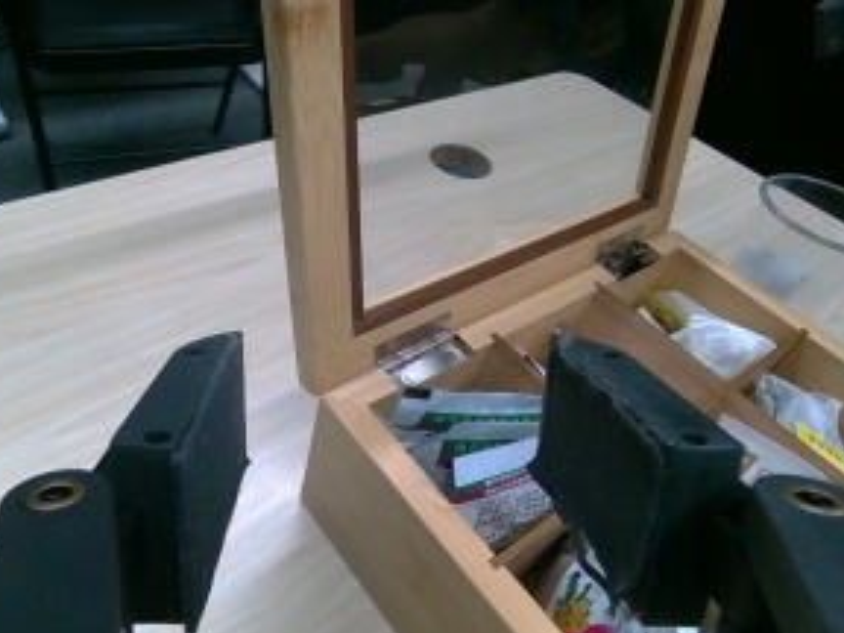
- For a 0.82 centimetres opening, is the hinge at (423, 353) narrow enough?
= No.
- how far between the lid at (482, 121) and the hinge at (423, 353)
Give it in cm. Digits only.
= 8.8
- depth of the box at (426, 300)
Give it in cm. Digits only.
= 24.6
